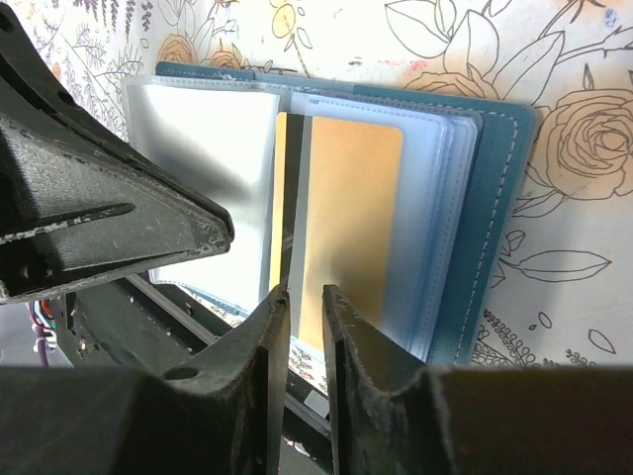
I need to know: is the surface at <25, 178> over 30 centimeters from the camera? no
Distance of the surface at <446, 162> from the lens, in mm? 116
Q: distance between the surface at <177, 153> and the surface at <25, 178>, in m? 0.066
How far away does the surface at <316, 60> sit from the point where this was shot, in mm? 153
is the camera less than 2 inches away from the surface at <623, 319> no
